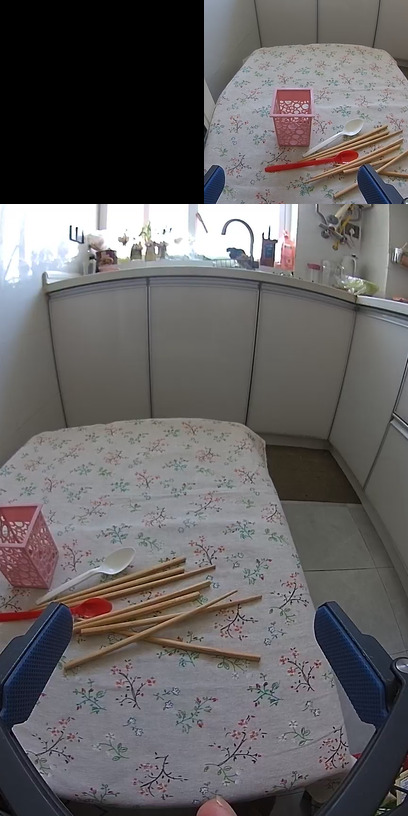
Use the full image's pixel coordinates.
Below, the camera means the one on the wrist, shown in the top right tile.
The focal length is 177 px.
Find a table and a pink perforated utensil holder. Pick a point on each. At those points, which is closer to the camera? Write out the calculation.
Table: pixel (320, 65), depth ≈ 59.5 cm
Pink perforated utensil holder: pixel (292, 120), depth ≈ 31.4 cm
Compare the depths: 31.4 < 59.5
Closer: pink perforated utensil holder
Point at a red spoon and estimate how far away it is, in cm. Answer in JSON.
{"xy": [314, 161], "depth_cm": 34.0}
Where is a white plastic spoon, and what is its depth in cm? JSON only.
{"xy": [336, 135], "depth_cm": 37.3}
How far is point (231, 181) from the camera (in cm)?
32.1
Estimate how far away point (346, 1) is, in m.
0.88
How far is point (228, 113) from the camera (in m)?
0.44
